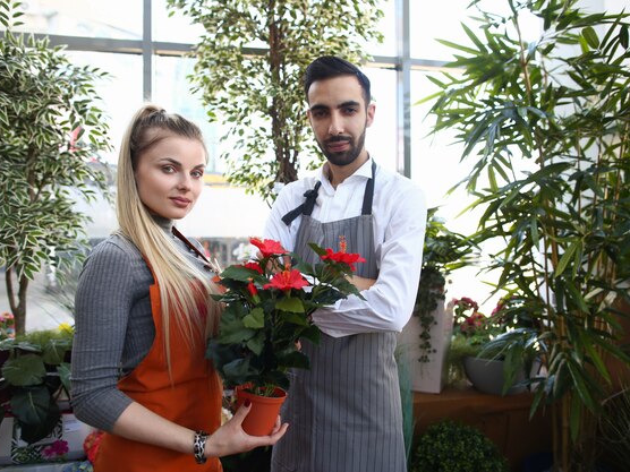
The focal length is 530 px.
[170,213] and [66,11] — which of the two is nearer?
[170,213]

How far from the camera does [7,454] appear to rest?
2.22 metres

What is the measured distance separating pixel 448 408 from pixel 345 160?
1795 millimetres

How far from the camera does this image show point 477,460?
2485mm

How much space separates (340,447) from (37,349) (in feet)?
4.87

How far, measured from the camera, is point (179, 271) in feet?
3.57

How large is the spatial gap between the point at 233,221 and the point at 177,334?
2.99 meters

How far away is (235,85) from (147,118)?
7.10 ft

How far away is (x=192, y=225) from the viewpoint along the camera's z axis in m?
3.92

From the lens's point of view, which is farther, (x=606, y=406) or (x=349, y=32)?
(x=349, y=32)

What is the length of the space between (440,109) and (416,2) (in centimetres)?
217

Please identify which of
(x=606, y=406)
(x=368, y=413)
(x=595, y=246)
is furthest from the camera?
(x=606, y=406)

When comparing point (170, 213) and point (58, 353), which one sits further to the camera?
point (58, 353)

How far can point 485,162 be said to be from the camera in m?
2.18

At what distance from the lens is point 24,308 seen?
3.04 m

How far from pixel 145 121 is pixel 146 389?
0.55 metres

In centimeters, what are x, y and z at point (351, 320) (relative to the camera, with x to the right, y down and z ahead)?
(10, 23, 140)

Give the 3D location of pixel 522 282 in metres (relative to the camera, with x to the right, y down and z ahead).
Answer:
(0.97, 0.22, 2.45)

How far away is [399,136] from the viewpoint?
424cm

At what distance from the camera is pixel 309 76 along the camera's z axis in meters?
1.65

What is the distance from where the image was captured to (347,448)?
56.7 inches

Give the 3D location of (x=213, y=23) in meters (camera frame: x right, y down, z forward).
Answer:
(-0.60, -1.26, 3.13)

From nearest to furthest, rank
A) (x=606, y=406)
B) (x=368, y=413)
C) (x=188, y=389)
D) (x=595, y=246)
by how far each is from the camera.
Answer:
(x=188, y=389), (x=368, y=413), (x=595, y=246), (x=606, y=406)
